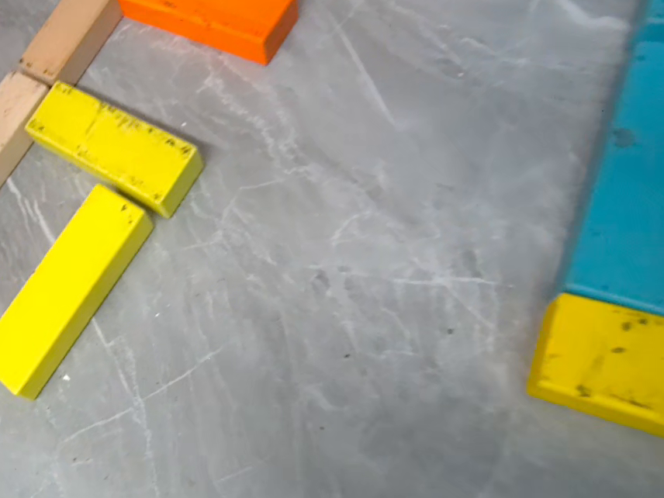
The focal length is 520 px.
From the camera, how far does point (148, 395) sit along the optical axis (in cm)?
19.5

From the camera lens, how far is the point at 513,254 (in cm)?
21.7

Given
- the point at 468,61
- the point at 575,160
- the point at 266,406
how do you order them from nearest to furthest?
the point at 266,406
the point at 575,160
the point at 468,61

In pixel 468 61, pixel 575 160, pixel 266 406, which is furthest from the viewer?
pixel 468 61

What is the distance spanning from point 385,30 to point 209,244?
0.386 ft

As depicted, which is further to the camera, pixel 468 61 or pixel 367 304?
pixel 468 61

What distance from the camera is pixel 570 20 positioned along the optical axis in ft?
0.843

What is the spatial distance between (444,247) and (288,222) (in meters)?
0.058

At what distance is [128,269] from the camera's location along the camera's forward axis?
0.714 ft

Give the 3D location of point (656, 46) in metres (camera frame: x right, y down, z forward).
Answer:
(0.101, -0.061, 0.231)

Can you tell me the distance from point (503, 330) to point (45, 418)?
177 millimetres

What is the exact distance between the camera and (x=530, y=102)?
243mm

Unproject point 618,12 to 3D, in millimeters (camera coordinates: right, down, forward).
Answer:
(100, -81, 257)

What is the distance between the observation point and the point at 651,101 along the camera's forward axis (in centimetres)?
22.1

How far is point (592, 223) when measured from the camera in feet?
0.672

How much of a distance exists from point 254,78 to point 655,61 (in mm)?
142

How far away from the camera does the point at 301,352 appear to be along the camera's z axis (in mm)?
203

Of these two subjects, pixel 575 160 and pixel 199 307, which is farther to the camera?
pixel 575 160

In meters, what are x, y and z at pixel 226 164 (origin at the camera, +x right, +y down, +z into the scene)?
(-0.047, -0.036, 0.238)

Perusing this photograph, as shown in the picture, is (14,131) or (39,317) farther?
(14,131)

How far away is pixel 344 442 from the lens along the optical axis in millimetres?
190

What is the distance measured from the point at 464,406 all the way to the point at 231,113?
0.492 ft

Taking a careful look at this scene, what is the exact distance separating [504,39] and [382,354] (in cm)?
13.3
